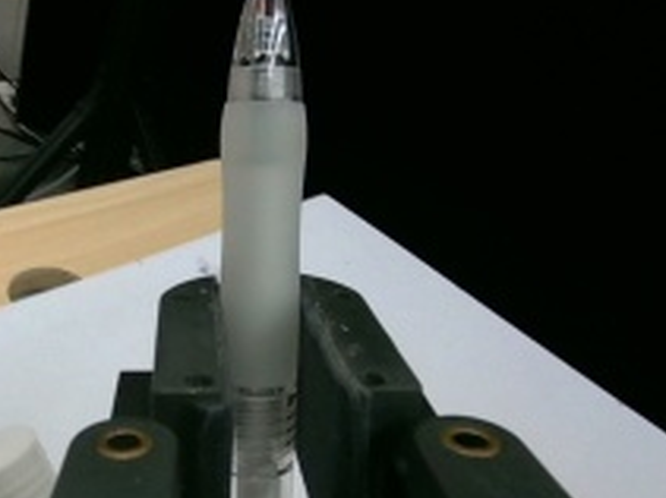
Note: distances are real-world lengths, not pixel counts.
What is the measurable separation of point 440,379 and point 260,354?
13.61 inches

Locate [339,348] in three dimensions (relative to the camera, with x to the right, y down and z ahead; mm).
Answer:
(1, 12, 81)

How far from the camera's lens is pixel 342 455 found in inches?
2.97

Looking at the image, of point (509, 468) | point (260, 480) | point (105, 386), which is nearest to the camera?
point (509, 468)

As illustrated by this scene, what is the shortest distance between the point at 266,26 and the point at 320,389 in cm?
4.3

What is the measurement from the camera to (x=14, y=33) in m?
1.95

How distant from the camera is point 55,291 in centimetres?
35.0

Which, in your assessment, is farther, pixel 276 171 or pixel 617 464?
pixel 617 464

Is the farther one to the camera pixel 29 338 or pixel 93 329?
pixel 93 329

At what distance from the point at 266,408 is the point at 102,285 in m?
0.30

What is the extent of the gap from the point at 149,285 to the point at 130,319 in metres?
0.03

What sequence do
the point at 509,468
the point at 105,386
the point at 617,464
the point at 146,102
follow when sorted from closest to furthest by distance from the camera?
1. the point at 509,468
2. the point at 105,386
3. the point at 617,464
4. the point at 146,102

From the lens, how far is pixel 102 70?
1308mm

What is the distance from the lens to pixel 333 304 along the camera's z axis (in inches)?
3.54

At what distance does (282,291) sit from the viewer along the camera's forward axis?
0.08 meters

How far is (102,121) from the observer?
1.35 metres

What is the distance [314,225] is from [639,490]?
25.7 cm

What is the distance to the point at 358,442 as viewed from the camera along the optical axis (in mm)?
74

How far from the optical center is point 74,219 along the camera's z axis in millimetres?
443

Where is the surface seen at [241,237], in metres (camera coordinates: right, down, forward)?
(-0.011, -0.001, 0.081)

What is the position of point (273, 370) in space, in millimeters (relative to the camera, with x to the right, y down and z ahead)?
(-8, 16, 88)

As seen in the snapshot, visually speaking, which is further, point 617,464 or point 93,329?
point 617,464
